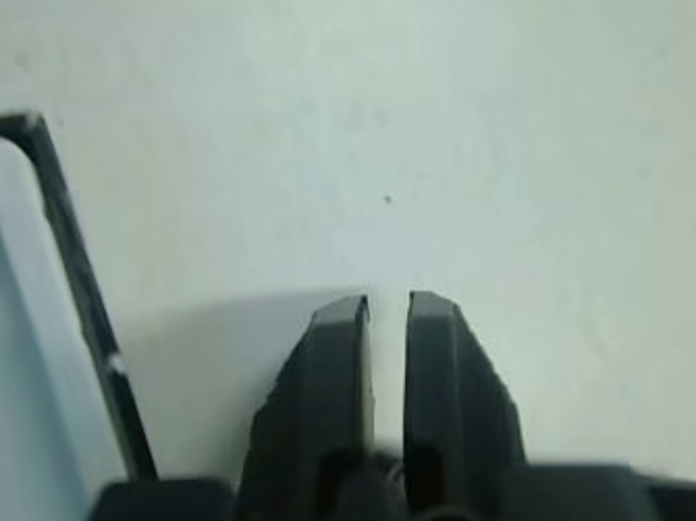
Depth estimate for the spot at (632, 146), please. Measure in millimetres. 163mm
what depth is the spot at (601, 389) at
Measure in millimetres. 151mm
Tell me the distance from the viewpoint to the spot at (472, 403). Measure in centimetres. 8.2cm
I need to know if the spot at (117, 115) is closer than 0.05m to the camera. No
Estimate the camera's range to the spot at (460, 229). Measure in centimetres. 14.3cm
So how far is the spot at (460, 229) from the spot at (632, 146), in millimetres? 57mm
